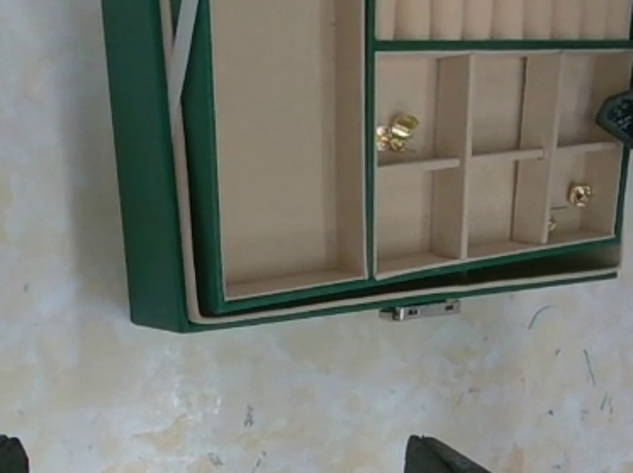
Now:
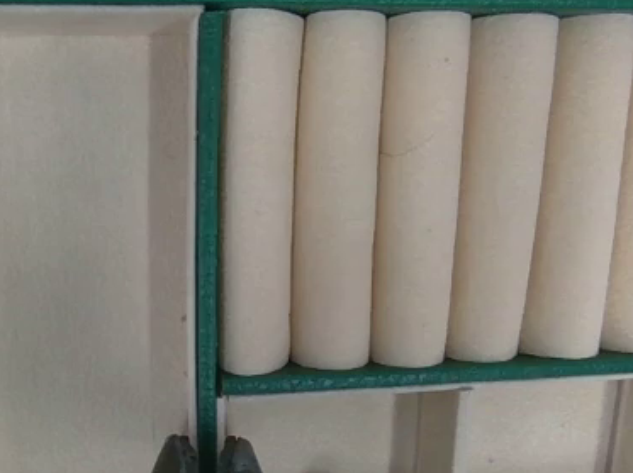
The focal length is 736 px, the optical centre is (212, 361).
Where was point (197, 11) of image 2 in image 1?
out of view
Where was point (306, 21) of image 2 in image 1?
out of view
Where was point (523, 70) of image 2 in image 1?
out of view
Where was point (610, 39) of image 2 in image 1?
out of view
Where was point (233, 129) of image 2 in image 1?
out of view
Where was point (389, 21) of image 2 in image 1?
out of view
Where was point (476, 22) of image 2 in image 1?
out of view
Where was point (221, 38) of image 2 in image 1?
out of view
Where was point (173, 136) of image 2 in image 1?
out of view
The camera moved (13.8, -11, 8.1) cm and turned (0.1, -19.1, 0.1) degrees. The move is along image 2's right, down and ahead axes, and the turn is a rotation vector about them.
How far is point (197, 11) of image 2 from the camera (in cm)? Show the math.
Same point in image 1: out of view, so can't triangulate
Estimated depth ≈ 12.6 cm
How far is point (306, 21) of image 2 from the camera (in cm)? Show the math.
Same point in image 1: out of view, so can't triangulate
Estimated depth ≈ 13.4 cm
